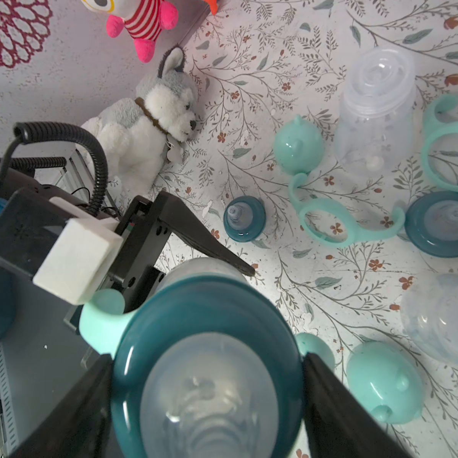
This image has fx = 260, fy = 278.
Prompt: The plush dog at x=143, y=126 is on the left or the right of the end effector?
Response: left

Prompt: What's the approach distance from the fingertips to the plush dog at x=143, y=126? Use inches. Number only.
Response: 15.3

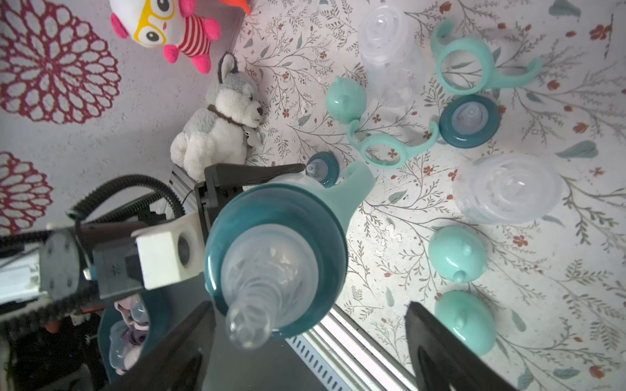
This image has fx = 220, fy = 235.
Prompt: The plush dog at x=209, y=141 is on the left or the right of the end effector?
Response: left

Prompt: What's the approach distance from the fingertips to the plush dog at x=209, y=141? Use inches. Number only.
Response: 14.4

